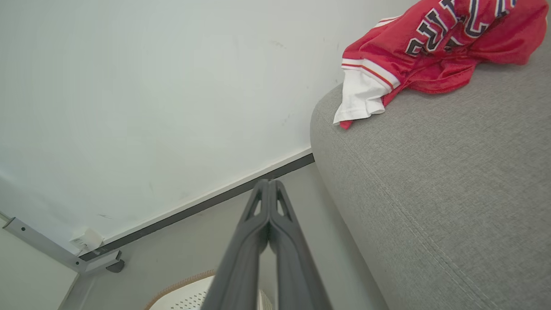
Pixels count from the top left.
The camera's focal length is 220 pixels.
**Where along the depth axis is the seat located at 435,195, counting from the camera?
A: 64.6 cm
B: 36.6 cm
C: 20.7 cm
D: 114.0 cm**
C: 20.7 cm

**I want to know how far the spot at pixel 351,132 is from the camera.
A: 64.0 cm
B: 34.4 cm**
B: 34.4 cm

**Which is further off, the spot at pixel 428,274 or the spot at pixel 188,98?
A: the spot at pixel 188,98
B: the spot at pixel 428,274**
A: the spot at pixel 188,98

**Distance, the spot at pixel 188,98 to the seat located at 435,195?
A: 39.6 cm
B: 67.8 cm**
B: 67.8 cm

